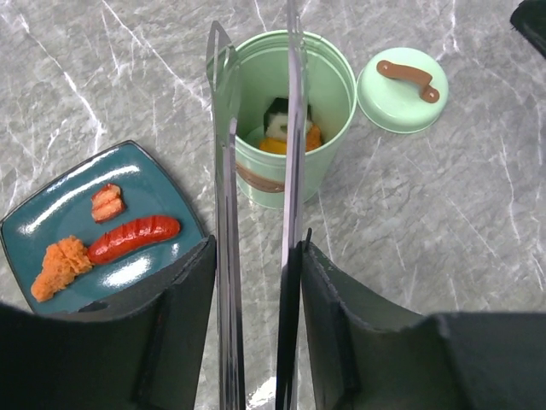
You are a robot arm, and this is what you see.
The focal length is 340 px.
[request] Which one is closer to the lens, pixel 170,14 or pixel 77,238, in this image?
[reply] Pixel 77,238 is nearer the lens.
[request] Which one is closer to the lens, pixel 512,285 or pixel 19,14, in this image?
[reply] Pixel 512,285 is nearer the lens.
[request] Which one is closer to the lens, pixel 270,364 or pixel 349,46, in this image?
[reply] Pixel 270,364 is nearer the lens.
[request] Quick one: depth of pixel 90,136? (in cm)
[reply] Close to 39.8 cm.
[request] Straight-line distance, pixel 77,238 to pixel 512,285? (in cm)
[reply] Somewhere around 46.8 cm.
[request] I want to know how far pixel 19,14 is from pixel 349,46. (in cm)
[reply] 43.5 cm or so.
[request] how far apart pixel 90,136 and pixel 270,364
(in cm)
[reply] My estimate is 33.3 cm.
